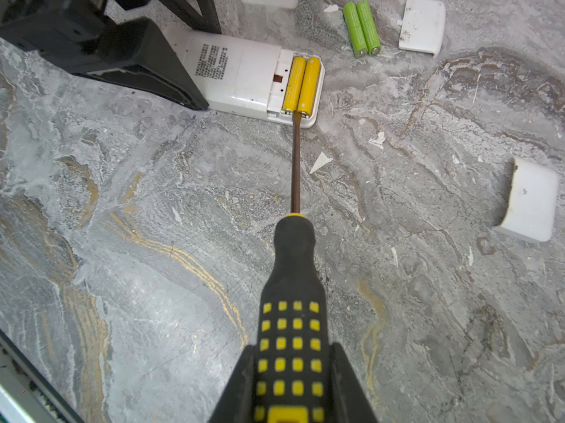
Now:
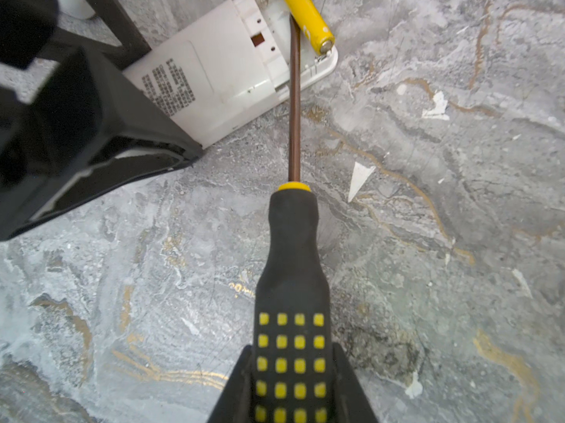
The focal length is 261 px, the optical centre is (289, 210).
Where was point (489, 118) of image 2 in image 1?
[405, 157]
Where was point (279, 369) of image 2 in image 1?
moved
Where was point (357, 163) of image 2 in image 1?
[322, 153]
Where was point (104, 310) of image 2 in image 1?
[115, 182]
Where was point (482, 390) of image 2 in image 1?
[353, 313]
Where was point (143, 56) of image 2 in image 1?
[212, 33]
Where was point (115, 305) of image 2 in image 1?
[125, 182]
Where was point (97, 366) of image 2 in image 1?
[93, 219]
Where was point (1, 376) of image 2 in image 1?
[8, 203]
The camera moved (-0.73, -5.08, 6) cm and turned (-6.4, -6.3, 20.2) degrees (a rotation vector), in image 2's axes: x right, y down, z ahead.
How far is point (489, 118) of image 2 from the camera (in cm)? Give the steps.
Same point in image 1: (405, 157)
Lens distortion: small
With the camera's turn undone = (405, 157) rotated by (6.4, 6.3, -20.2) degrees = (412, 76)
Shift in x = 412 - 489 = -77 px
Pixels from centre = 412 - 289 = 123 px
Depth = (focal length * move right - pixels from centre * move ahead) / shift = (261 * (-0.73) - 123 * 6) / (-77) = (-190.53 - 738) / (-77) = -928.53 / (-77) = 12.1 cm
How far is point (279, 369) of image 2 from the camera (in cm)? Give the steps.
Same point in image 1: it moved, so can't triangulate
Depth ≈ 6.9 cm
